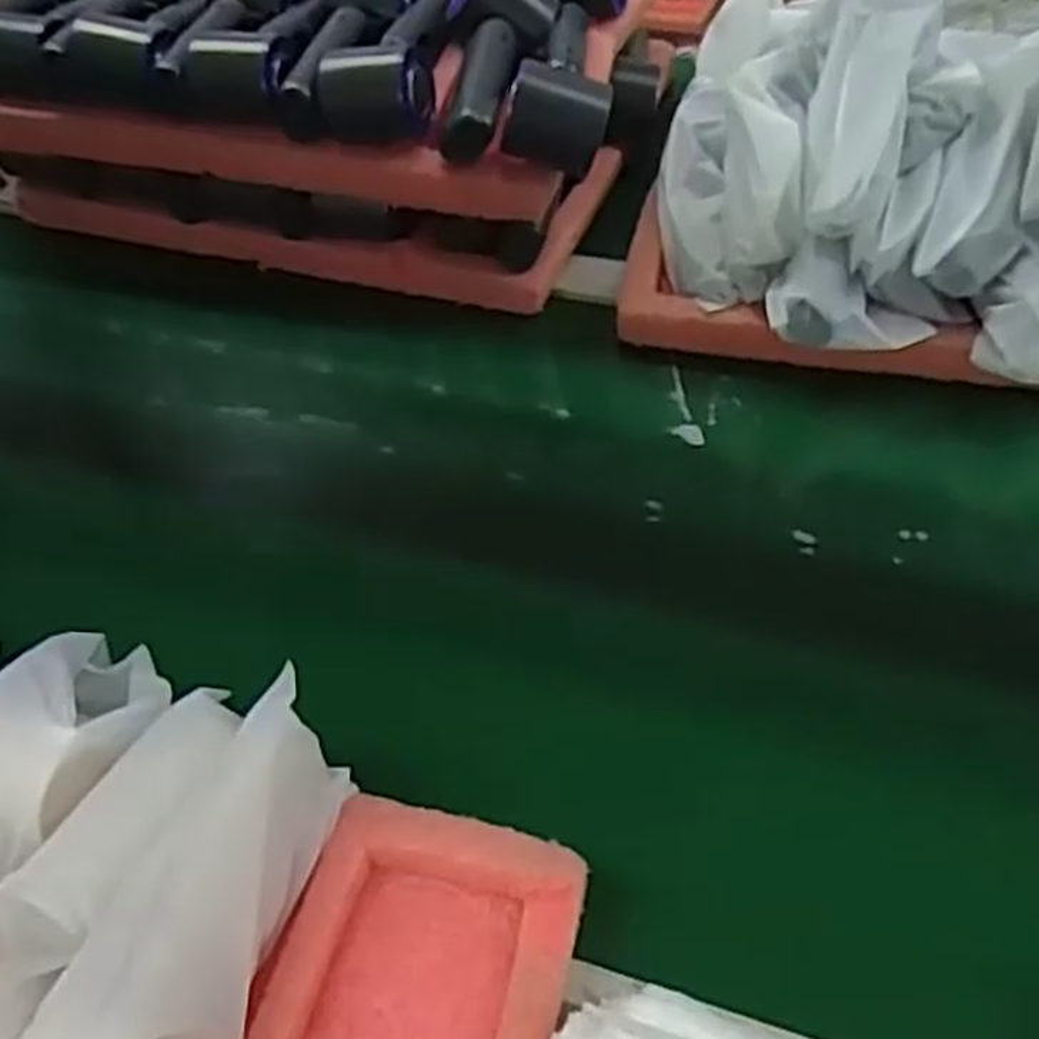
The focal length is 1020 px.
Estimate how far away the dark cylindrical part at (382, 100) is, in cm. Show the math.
Opposite edges: (316, 94), (434, 94)
True size: about 7.2 cm
Apparent size = 434 - 316 = 118 px
Depth = focal length * true size / apparent size = 1020 * 7.2 / 118 = 62.2 cm
